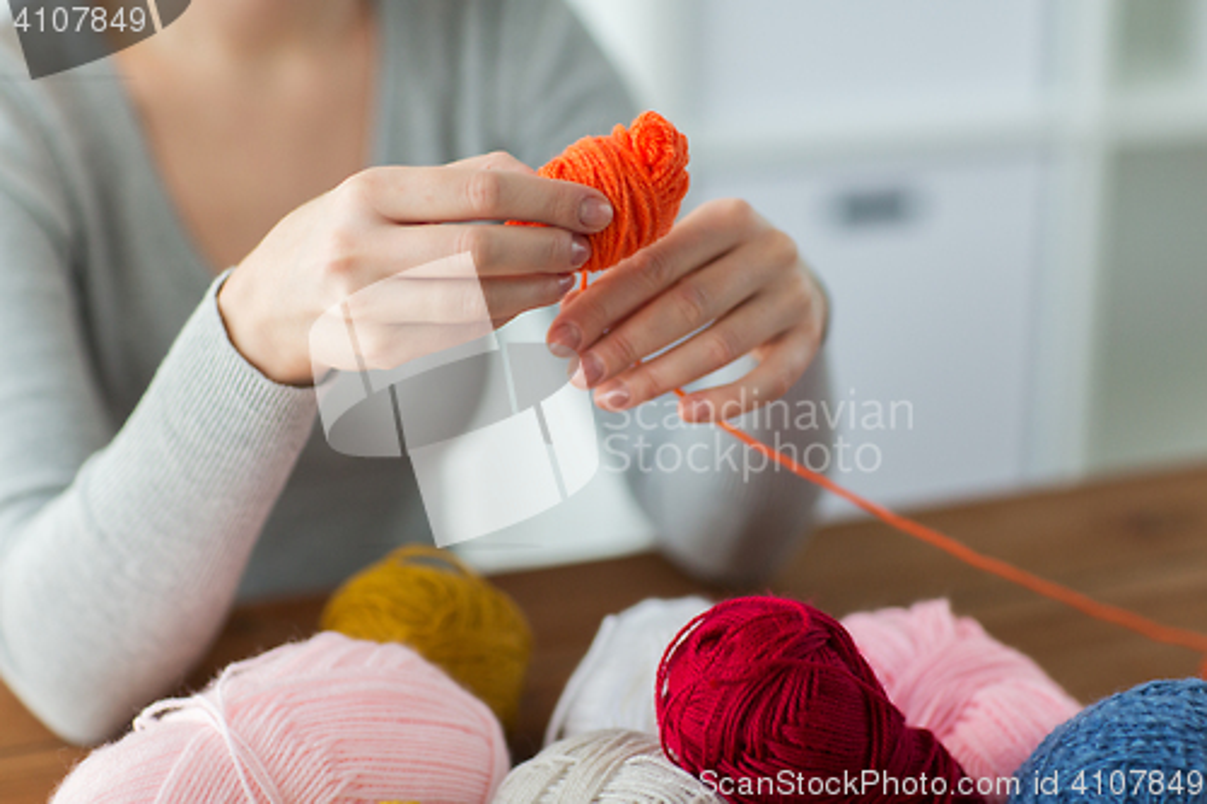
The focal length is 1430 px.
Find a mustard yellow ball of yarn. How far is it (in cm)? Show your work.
Location: (440, 621)
Edges: (353, 578), (527, 667)
Span in pixels = √((527 - 353)² + (667 - 578)²) = 195 px
Physical span ≈ 7.8 cm
Distance from the camera = focal length × physical span / span in pixels = 1430 × 7.8 / 195 = 57.2 cm
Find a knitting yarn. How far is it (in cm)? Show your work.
Location: (790, 711)
Edges: (665, 655), (981, 800)
Span in pixels = √((981 - 665)² + (800 - 655)²) = 348 px
Physical span ≈ 10.1 cm
Distance from the camera = focal length × physical span / span in pixels = 1430 × 10.1 / 348 = 41.5 cm
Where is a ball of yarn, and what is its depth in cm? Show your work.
Location: (961, 686)
Edges: (853, 614), (1039, 742)
Span in pixels = √((1039 - 853)² + (742 - 614)²) = 226 px
Physical span ≈ 7.7 cm
Distance from the camera = focal length × physical span / span in pixels = 1430 × 7.7 / 226 = 48.7 cm
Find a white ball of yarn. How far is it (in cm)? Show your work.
Location: (621, 670)
Edges: (546, 744), (684, 597)
Span in pixels = √((684 - 546)² + (744 - 597)²) = 202 px
Physical span ≈ 7.1 cm
Distance from the camera = focal length × physical span / span in pixels = 1430 × 7.1 / 202 = 50.3 cm
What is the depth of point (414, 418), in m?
0.466
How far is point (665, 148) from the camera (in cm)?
45.0
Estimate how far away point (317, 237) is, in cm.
43.7
